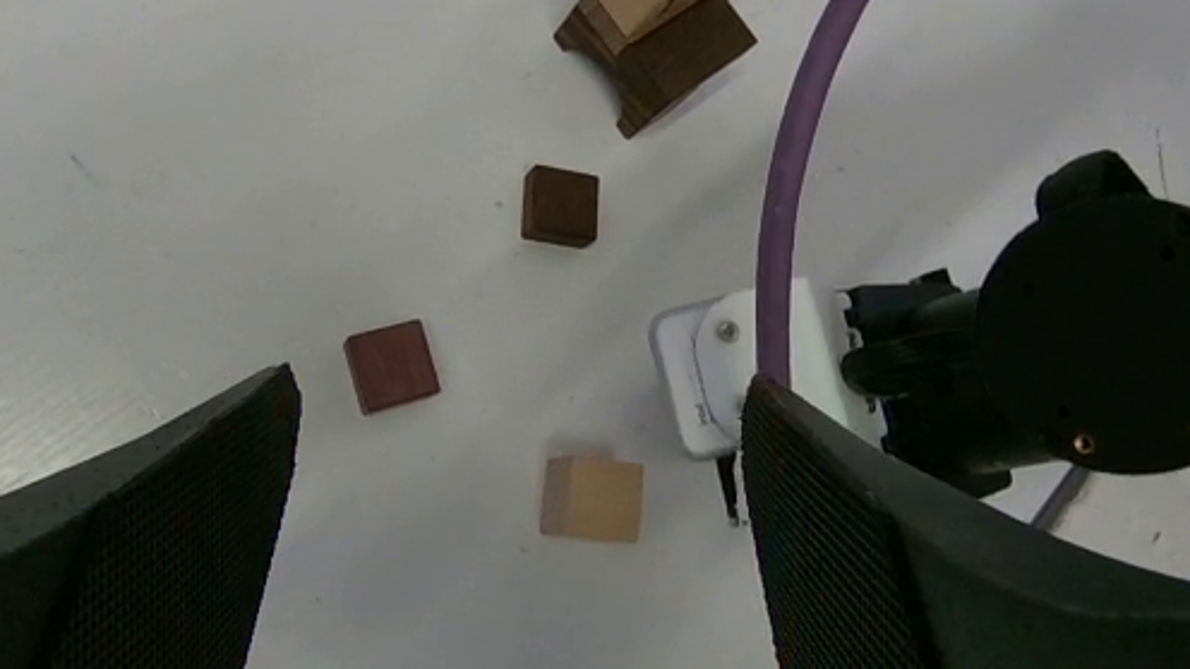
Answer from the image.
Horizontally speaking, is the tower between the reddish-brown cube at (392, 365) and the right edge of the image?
Yes.

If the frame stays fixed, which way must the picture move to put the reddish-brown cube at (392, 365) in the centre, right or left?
Right.

